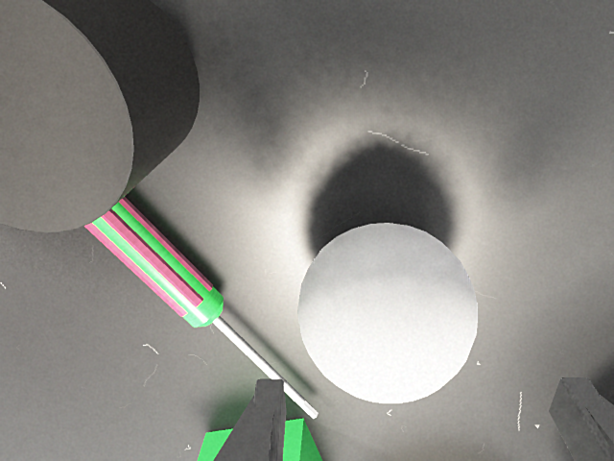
Q1. The ball at 388,313 further away than the cylinder at 86,106? True or false?
A1. True

Q2. Estimate depth: the screwdriver at 174,278. Give it in centimetres. A rough figure will do.
A2. That's 16 centimetres.

Q3. Need depth of pixel 247,258 from the camera. Give it in centimetres. A rough figure will do.
A3. Approximately 17 centimetres.

Q4. Pixel 515,424: less than 10 centimetres from camera? True or false?
A4. False

Q5. Going by depth from the camera, is pixel 154,327 the nearer one relative to pixel 358,267? True or false?
A5. False

Q6. I need to know: is pixel 520,396 nearer the camera than pixel 549,54 is? True or false?
A6. False

Q7. So how far away from us is pixel 169,414 in this picture (centimetres)? A rough figure will do.
A7. I'd estimate 22 centimetres.

